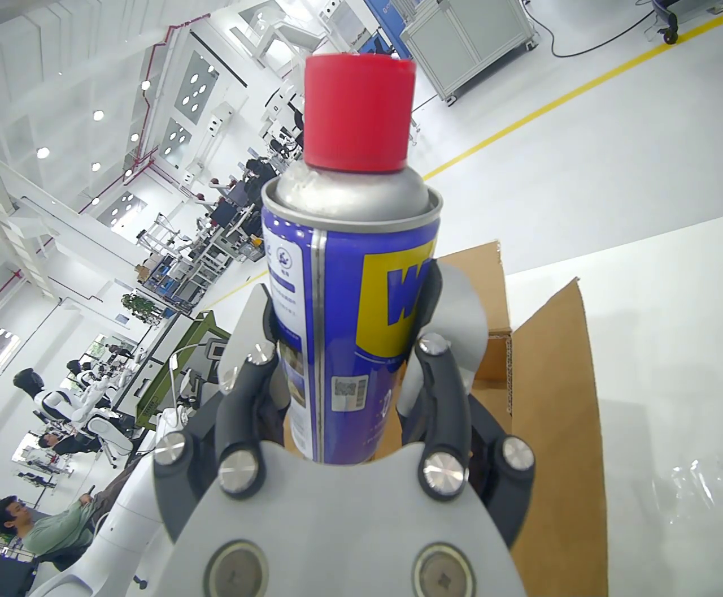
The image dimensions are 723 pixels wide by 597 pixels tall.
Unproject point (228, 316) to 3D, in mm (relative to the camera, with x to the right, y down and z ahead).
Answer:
(-1942, 440, 4268)

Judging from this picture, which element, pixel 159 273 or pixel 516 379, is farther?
pixel 159 273

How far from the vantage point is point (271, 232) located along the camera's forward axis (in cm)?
8.0

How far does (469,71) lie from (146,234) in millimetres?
7203

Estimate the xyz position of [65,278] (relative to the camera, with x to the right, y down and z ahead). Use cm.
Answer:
(-618.7, -22.3, 551.4)

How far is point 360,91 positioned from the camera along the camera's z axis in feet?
0.219

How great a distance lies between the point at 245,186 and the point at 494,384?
525.2 cm

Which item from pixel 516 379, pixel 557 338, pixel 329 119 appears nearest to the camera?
pixel 329 119

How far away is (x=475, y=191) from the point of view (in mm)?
1906

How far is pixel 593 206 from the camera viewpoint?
46.70 inches

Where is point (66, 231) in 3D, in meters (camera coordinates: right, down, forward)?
(-5.866, -1.182, 5.229)

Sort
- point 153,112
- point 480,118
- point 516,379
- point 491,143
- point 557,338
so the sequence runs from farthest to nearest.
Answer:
point 153,112, point 480,118, point 491,143, point 516,379, point 557,338

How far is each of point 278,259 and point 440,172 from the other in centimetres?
271.6

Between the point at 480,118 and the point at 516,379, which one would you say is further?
the point at 480,118

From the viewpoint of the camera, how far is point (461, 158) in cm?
229.3

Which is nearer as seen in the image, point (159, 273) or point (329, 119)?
point (329, 119)

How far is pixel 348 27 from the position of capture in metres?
4.494

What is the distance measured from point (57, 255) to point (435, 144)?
775.9 cm

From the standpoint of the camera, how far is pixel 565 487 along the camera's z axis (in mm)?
163

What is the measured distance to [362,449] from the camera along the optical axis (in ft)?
0.431

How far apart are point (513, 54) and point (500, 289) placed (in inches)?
150.55

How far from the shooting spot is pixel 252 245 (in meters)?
5.361

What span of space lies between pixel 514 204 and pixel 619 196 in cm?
51.4
